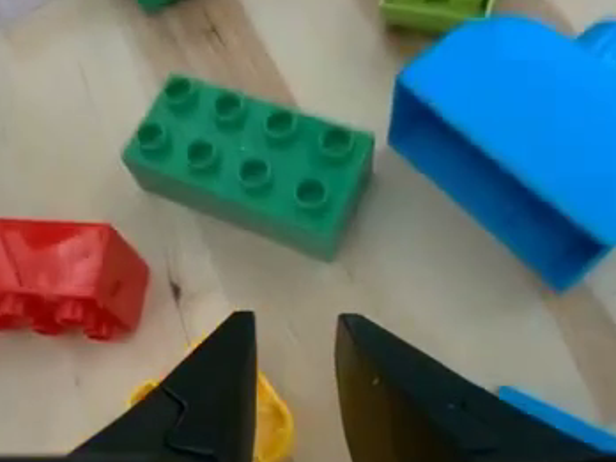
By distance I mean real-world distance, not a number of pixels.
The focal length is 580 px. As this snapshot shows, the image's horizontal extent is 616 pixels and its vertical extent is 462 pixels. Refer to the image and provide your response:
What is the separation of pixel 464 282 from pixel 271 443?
67mm

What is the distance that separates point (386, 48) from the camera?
190 millimetres

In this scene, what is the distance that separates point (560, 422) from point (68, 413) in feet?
0.40

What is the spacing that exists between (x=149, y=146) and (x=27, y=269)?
0.05 meters

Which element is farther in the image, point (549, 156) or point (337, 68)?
point (337, 68)

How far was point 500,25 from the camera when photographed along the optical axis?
153 millimetres

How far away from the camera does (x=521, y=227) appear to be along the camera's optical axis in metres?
0.15

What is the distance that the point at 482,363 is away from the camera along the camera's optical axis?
0.489 feet

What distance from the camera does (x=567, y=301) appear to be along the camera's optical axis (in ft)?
0.51

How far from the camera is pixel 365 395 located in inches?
3.43

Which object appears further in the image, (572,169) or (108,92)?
(108,92)

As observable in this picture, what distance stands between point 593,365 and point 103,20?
0.19 m

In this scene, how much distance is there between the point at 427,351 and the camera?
0.15m

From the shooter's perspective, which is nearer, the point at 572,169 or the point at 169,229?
the point at 572,169

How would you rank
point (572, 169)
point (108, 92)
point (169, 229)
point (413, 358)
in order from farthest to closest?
point (108, 92), point (169, 229), point (572, 169), point (413, 358)

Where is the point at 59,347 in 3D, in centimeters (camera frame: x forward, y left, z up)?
(15.6, 7.1, -3.3)

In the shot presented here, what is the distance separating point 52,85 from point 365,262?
126mm

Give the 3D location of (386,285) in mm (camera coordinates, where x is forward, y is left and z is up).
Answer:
(159, -21, -15)

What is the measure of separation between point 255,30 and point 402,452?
0.525 feet

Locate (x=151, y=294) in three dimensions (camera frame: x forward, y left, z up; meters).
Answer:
(0.161, 0.045, -0.018)

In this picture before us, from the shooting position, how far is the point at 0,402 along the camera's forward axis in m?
0.15

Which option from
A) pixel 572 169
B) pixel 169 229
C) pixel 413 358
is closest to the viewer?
pixel 413 358

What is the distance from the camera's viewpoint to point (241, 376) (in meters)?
0.08
